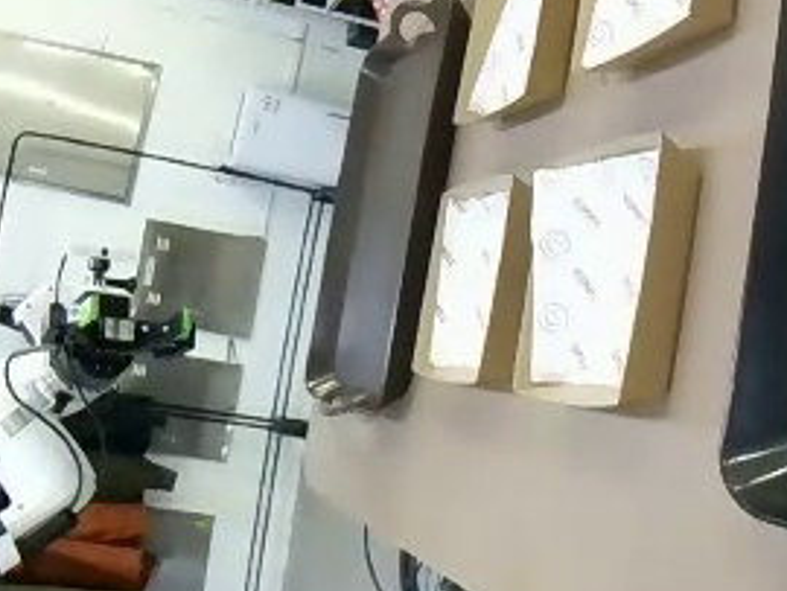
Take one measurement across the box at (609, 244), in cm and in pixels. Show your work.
Real span ≈ 14.9 cm
Edge pixels: (595, 404), (619, 143)
Apparent span = √((619 - 595)² + (404 - 143)²) = 262 px
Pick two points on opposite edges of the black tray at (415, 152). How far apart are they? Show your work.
Real span ≈ 40.2 cm
Edge pixels: (350, 408), (426, 5)
Apparent span = √((426 - 350)² + (408 - 5)²) = 410 px
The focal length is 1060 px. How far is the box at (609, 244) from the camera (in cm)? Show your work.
Distance from the camera = focal length × real span / apparent span = 1060 × 14.9 / 262 = 60.3 cm
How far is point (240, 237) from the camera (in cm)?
409.3
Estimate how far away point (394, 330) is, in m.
0.88
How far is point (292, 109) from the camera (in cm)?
407.3
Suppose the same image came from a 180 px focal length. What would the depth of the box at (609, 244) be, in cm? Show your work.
Distance from the camera = focal length × real span / apparent span = 180 × 14.9 / 262 = 10.2 cm
